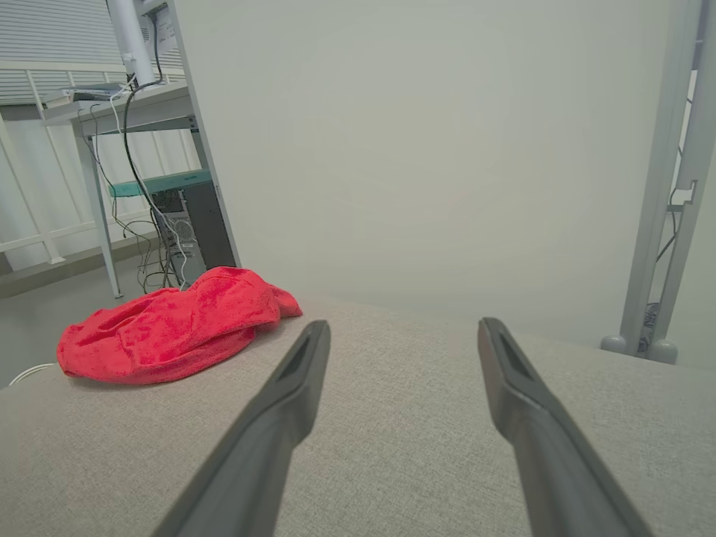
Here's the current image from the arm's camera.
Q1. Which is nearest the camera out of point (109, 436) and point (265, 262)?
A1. Point (109, 436).

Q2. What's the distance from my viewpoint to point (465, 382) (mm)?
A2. Around 323 millimetres.

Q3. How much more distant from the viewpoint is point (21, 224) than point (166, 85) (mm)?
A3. Around 1063 millimetres.

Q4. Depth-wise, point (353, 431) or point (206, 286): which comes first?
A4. Point (353, 431).

